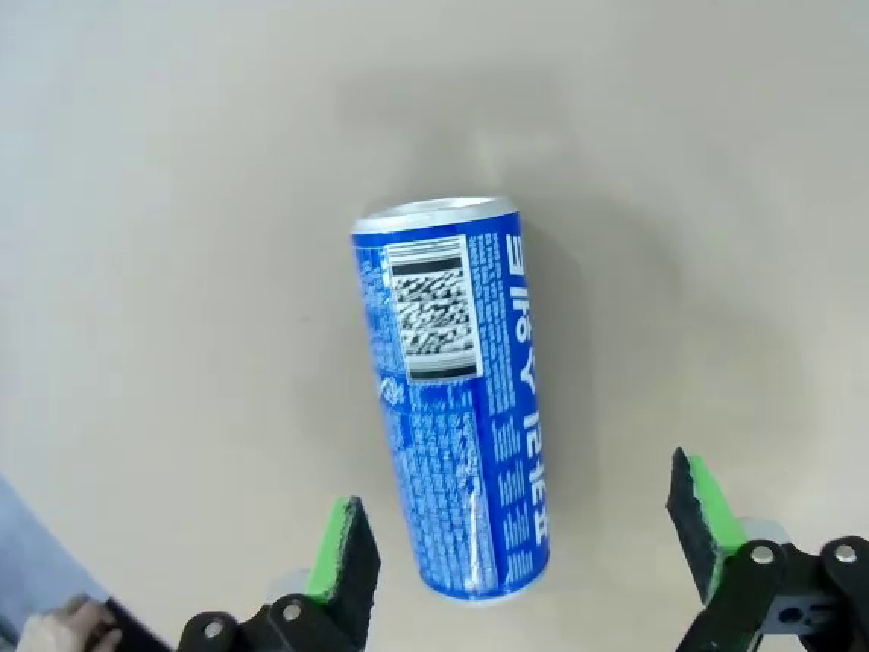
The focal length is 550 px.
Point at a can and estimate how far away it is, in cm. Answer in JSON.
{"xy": [441, 260], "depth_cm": 14.6}
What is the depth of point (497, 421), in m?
0.16
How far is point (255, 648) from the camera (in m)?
0.09
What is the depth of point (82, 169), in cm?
19.7
